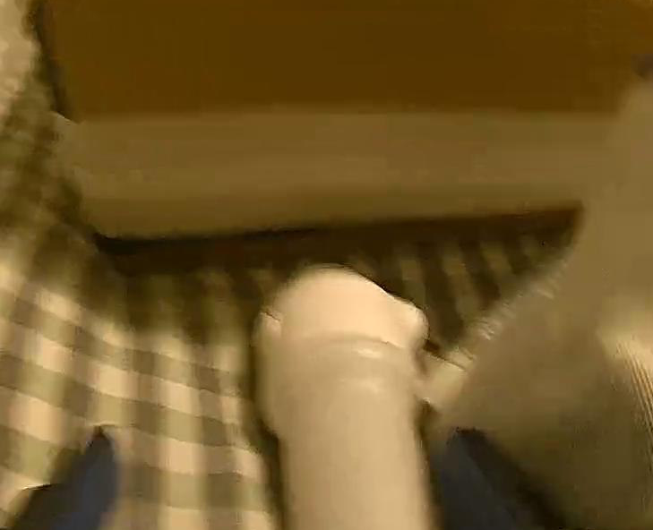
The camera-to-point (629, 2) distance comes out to 13.9 cm.
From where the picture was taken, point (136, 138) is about 15.1 cm away.
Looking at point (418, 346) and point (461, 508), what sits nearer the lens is point (461, 508).
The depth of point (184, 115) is 14.8 cm.
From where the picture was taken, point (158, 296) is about 18.4 cm away.
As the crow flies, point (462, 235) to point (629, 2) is 11.3 cm.
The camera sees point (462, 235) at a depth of 21.7 cm.
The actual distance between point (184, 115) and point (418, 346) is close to 9.7 cm.
